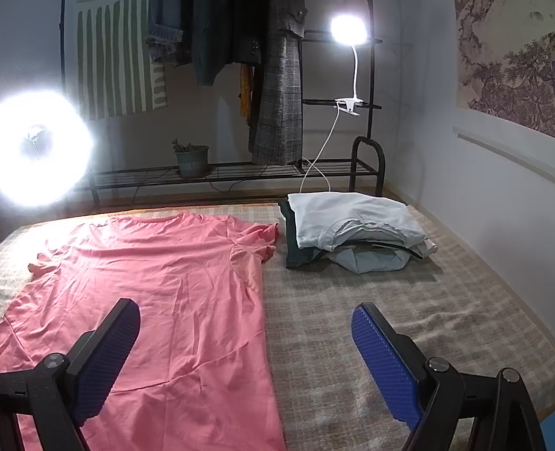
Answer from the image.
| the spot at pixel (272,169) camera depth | 5 feet |
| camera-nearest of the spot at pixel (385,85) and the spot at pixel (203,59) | The spot at pixel (203,59) |
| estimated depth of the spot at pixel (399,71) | 5 feet |
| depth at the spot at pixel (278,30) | 3 feet |
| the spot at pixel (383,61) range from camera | 5 feet |
